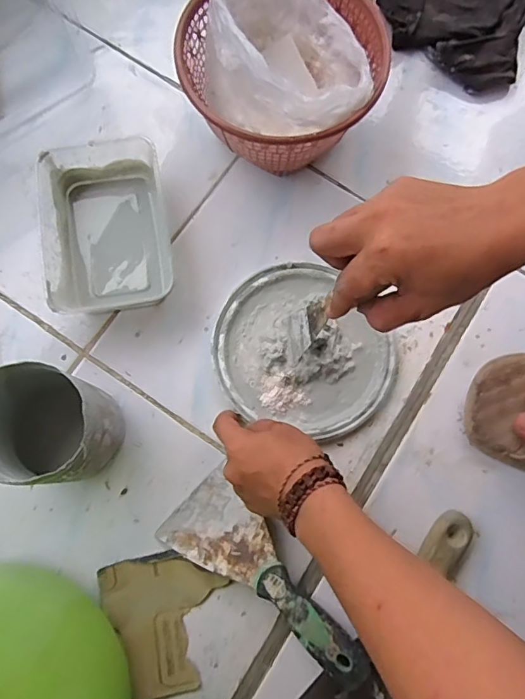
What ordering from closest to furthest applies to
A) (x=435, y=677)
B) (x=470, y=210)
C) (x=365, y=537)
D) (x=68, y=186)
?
(x=435, y=677), (x=470, y=210), (x=365, y=537), (x=68, y=186)

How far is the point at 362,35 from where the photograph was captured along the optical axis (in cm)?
47.4

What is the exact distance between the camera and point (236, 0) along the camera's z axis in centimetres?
47.5

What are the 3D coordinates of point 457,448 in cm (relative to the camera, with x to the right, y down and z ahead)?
(17.6, 8.9, 44.6)

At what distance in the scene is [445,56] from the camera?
55.0 centimetres

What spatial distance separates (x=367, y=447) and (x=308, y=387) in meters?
0.081

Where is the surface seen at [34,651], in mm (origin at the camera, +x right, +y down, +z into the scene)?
(-210, 278, 456)

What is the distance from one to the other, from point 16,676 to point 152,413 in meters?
0.251

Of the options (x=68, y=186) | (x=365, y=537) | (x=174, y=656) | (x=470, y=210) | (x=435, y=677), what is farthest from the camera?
(x=68, y=186)

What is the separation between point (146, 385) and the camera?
1.592ft

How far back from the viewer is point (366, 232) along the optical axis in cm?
28.6

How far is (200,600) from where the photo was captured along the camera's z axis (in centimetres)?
44.1

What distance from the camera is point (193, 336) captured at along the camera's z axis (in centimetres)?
50.2

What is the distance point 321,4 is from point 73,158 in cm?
28.1

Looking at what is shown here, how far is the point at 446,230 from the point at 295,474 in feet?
0.641

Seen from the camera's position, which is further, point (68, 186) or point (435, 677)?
point (68, 186)

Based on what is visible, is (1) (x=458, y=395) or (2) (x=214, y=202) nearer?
(1) (x=458, y=395)

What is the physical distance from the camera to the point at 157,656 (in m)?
0.436

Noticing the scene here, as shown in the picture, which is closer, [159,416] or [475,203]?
[475,203]

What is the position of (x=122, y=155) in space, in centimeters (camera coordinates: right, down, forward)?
(-14.1, -19.6, 50.1)

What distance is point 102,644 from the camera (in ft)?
1.656

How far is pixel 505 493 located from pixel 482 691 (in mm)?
243

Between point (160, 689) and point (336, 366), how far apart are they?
32.4 cm
